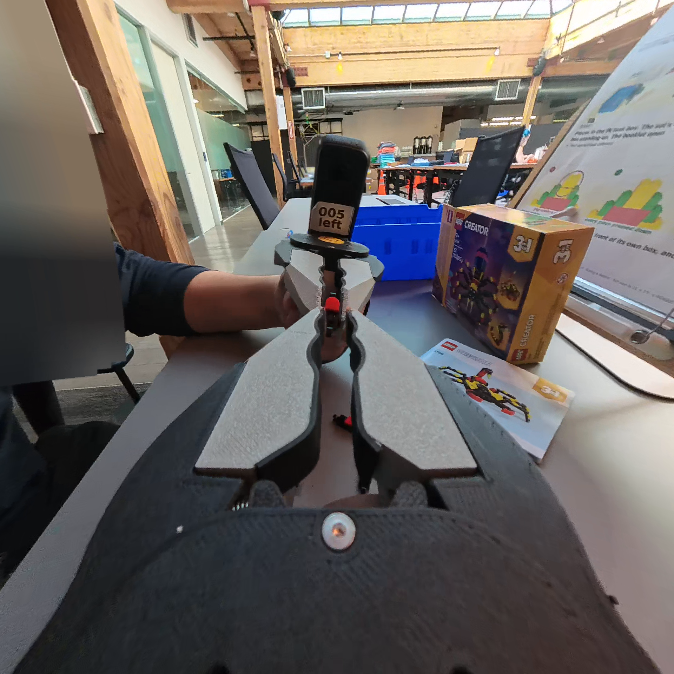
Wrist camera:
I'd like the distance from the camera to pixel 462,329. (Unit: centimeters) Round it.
Depth: 38 cm.
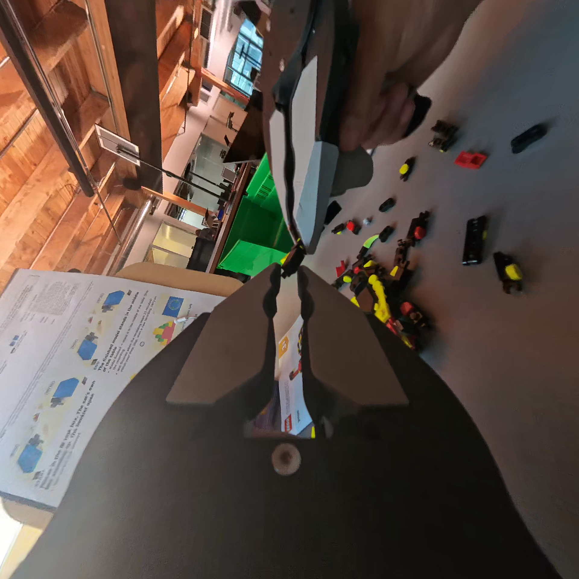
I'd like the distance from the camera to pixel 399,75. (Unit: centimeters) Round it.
Depth: 17 cm.
